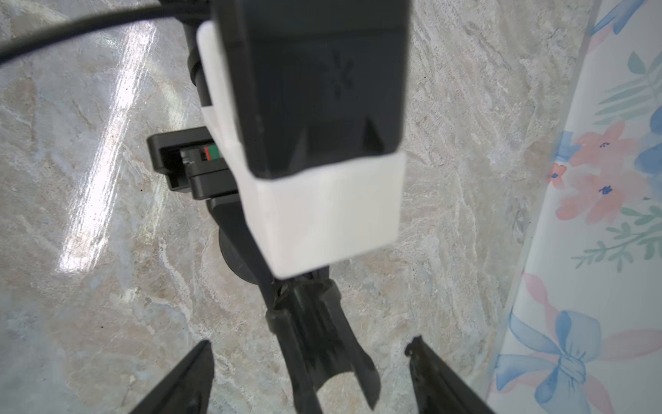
**Of pixel (x=423, y=46) and pixel (x=149, y=316), which has the smaller depth?**
Pixel (x=149, y=316).

**Can you measure pixel (x=33, y=257) to pixel (x=93, y=105) in millimetres?**
153 millimetres.

**Quick check: how far is pixel (x=423, y=46) from pixel (x=108, y=383) in millimetres?**
539 millimetres.

**I want to know how far pixel (x=93, y=105) is from the camera. I need it in millimetres.**
240 millimetres.

**Estimate how far from the lens pixel (x=111, y=74) is. I need it in millimetres.**
243 millimetres.

**what depth is pixel (x=108, y=383) at
I need it in millimetres.**
263 millimetres.

